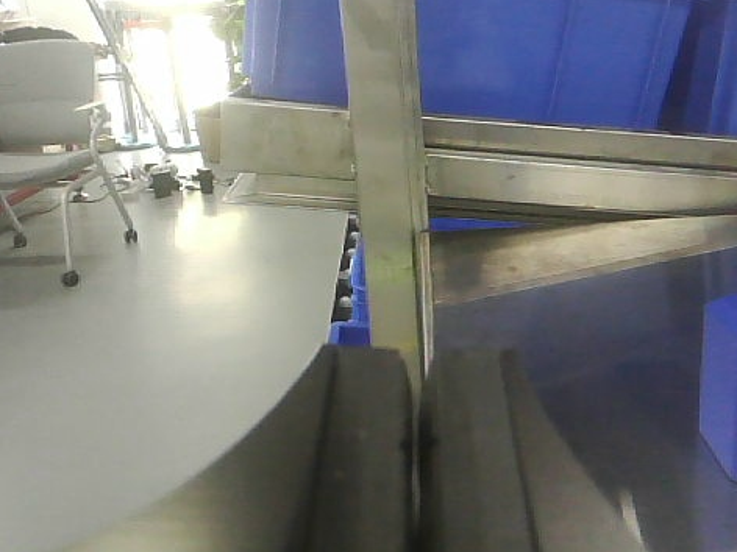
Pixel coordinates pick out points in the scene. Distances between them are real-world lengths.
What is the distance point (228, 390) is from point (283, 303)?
0.523 meters

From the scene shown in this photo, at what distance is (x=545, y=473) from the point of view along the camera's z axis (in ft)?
0.273

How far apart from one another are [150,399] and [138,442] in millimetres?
180

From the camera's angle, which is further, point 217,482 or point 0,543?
point 0,543

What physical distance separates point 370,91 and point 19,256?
280.8 centimetres

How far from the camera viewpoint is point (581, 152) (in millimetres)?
738

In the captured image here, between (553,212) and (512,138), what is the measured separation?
0.269 ft

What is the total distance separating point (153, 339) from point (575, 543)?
2.271m

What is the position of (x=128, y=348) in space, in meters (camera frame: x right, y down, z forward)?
(-0.665, 0.200, 2.205)

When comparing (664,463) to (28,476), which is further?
(28,476)

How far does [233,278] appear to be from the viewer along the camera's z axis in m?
2.658

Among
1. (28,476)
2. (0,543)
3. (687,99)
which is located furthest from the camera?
(28,476)

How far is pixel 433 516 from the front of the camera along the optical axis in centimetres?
7.9

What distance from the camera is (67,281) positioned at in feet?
8.865

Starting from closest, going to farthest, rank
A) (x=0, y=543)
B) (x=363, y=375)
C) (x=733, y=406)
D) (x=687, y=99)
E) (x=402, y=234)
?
(x=363, y=375) < (x=733, y=406) < (x=402, y=234) < (x=687, y=99) < (x=0, y=543)

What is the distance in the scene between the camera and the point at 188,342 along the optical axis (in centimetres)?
220.6

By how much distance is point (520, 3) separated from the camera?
0.750 m

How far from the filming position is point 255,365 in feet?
6.681

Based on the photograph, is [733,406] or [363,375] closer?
[363,375]

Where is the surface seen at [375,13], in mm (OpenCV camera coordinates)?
(6, -217, 626)

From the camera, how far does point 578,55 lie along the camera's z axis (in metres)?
0.773

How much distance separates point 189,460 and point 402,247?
3.707ft

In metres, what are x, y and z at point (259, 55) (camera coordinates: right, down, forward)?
(-0.104, -0.212, 0.734)
